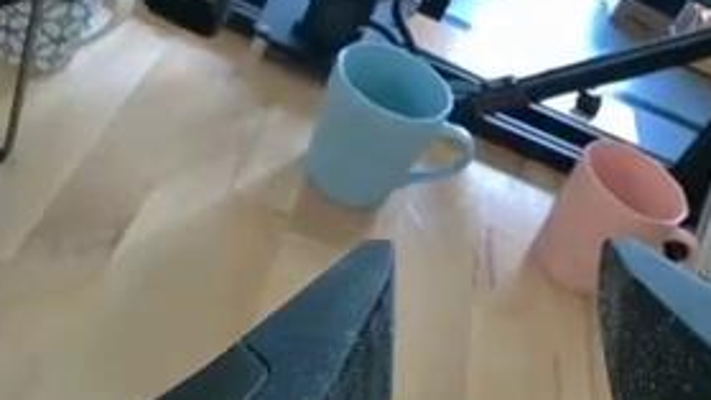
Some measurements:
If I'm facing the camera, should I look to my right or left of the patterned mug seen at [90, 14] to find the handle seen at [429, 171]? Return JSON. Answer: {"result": "left"}
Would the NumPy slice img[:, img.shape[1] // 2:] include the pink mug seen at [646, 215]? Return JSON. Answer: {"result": "yes"}
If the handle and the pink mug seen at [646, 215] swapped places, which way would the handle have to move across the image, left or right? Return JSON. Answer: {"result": "right"}
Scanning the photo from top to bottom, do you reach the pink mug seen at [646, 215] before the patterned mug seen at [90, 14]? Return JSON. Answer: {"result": "no"}
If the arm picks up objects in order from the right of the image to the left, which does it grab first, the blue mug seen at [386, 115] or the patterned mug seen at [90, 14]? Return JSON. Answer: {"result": "the blue mug"}
